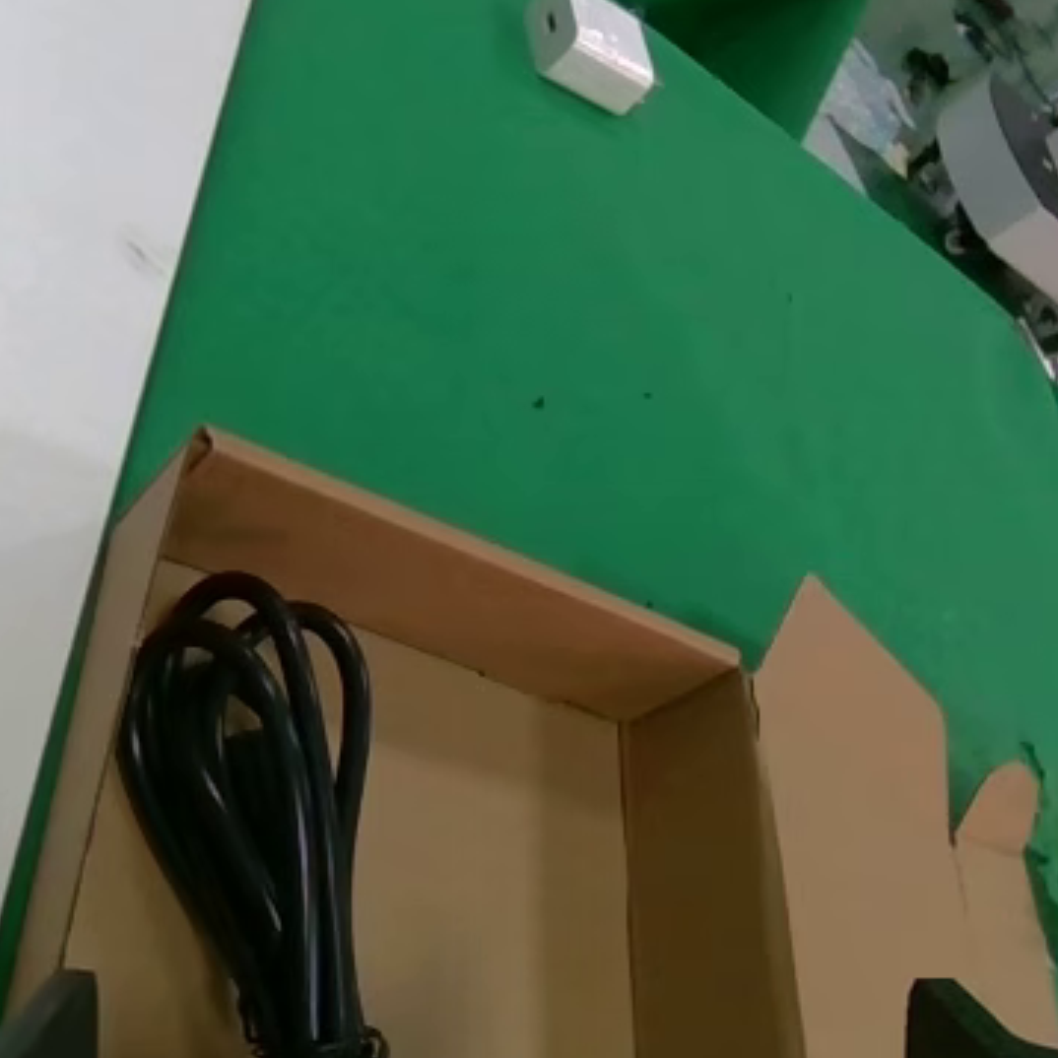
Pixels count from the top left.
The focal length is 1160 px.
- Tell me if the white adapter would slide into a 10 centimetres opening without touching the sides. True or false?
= True
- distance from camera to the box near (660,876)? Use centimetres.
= 32.2
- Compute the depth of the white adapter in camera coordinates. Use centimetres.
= 51.5
